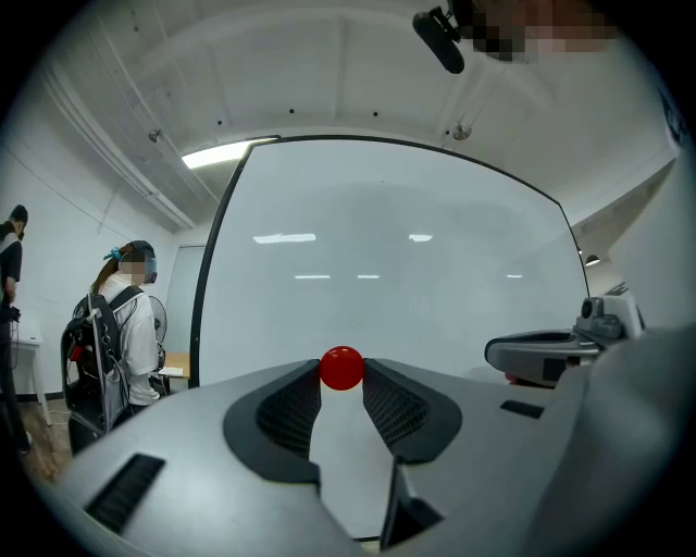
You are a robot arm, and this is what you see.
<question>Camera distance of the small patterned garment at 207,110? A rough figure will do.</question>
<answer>I can't answer that: there isn't a small patterned garment in the photo.</answer>
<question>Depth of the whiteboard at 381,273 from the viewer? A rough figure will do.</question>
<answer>About 22 cm from the camera.</answer>
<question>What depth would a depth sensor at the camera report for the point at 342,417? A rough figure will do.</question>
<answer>The camera is 17 cm from the point at 342,417.</answer>
